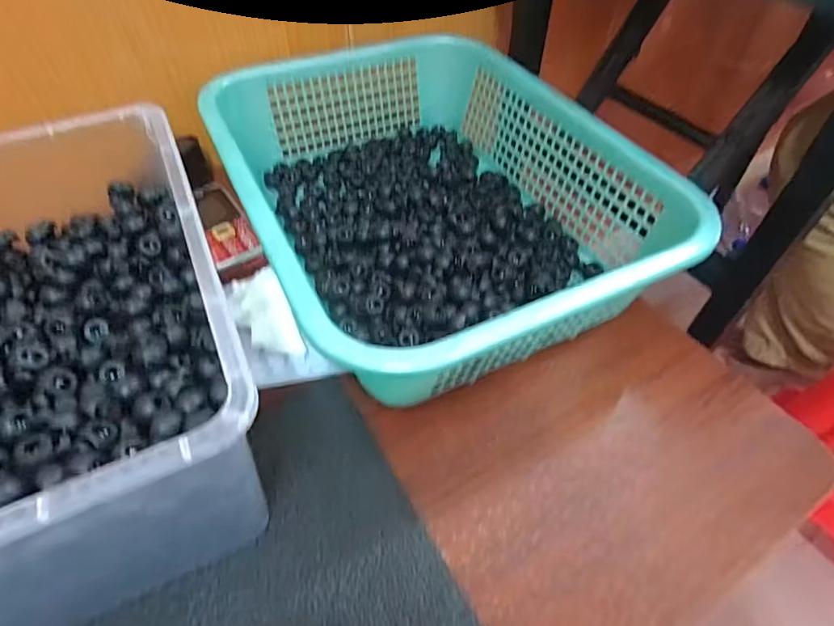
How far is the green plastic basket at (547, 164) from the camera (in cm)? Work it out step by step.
Edges: (311, 344), (685, 176)
Actual size ≈ 35.2 cm
Size in pixels = √((685 - 311)² + (344 - 176)²) = 410 px
Focal length ≈ 500 px
Depth = focal length · actual size / size in pixels = 500 · 35.2 / 410 = 42.9 cm
